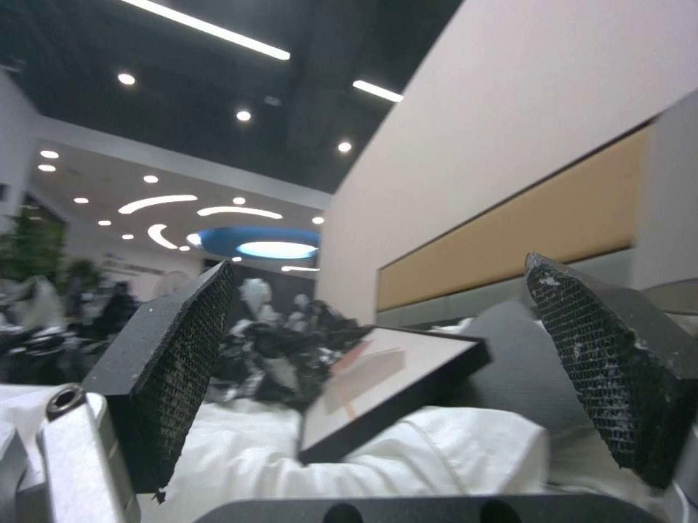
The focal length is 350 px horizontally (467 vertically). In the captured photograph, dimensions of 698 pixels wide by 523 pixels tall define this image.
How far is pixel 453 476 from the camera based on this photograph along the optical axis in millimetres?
412

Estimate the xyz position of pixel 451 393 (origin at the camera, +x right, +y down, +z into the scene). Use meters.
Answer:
(0.166, 0.161, 0.570)

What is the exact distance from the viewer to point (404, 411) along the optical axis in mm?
531

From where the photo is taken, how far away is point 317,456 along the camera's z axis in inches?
19.95

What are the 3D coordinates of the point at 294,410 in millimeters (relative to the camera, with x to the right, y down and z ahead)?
(-120, 250, 787)

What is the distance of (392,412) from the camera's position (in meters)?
0.53

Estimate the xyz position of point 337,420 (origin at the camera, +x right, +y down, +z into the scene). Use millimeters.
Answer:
(-19, 192, 566)

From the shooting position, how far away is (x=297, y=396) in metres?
0.82

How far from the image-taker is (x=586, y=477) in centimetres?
59.6

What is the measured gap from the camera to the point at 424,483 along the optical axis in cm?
41.6

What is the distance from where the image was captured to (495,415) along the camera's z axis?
451 millimetres

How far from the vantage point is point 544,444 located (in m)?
0.42
